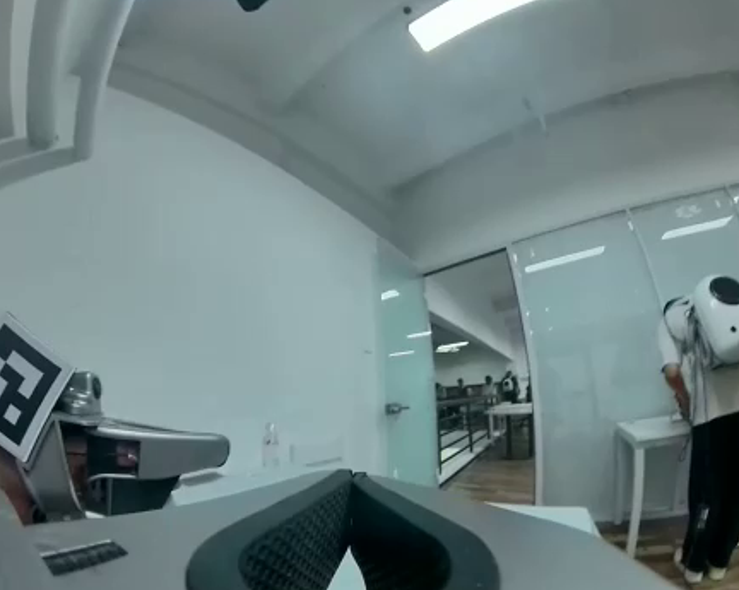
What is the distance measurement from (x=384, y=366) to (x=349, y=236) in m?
0.976

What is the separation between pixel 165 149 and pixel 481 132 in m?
2.463

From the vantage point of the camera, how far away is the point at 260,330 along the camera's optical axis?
114.8 cm

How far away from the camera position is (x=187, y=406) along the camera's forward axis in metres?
0.789

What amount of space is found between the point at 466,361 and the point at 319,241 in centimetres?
356.5

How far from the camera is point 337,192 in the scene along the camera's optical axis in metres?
2.263

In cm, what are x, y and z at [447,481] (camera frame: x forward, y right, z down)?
(238.0, 90.7, 204.3)

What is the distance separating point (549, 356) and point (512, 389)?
2.447 m

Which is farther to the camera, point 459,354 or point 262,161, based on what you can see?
point 459,354

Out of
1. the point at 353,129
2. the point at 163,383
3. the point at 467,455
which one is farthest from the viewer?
the point at 467,455

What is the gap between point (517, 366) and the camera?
3.804 metres

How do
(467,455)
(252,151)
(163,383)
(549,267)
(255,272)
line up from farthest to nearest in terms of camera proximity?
(467,455)
(549,267)
(252,151)
(255,272)
(163,383)

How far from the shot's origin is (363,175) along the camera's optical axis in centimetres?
266.1

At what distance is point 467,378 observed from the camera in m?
4.113

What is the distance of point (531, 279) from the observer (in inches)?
76.92

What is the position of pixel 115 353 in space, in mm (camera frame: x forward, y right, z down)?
(651, -880, 168)

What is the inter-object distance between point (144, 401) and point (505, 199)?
2.894 m

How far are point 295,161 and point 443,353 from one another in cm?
364.5

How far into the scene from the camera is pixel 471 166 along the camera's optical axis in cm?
256.2

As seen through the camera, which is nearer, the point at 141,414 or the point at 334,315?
the point at 141,414

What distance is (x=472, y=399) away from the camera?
11.771 ft

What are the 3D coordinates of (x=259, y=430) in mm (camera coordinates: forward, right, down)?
(978, -487, 585)

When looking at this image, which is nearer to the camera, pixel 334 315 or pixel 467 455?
pixel 334 315
